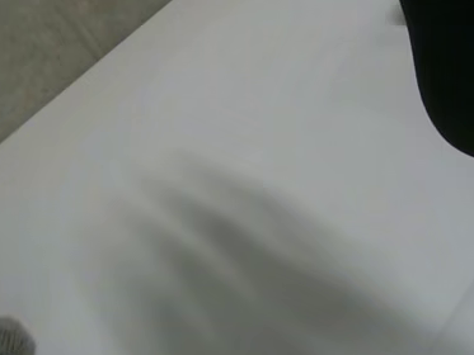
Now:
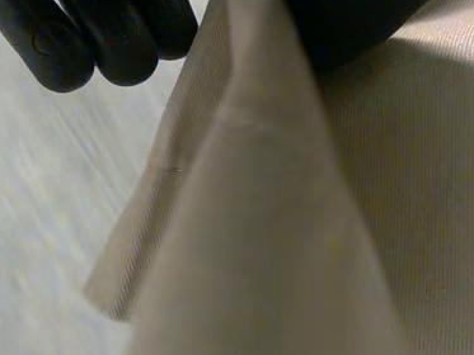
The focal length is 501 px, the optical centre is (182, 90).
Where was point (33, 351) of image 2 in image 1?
out of view
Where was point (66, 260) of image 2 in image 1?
out of view
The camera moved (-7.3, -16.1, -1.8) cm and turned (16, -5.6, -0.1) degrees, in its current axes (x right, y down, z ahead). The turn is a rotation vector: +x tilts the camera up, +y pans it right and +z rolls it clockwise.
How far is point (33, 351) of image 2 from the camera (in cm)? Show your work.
Same point in image 1: out of view, so can't triangulate
Depth ≈ 58.5 cm
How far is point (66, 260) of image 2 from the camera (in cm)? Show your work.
Same point in image 1: out of view, so can't triangulate
Depth ≈ 61.3 cm
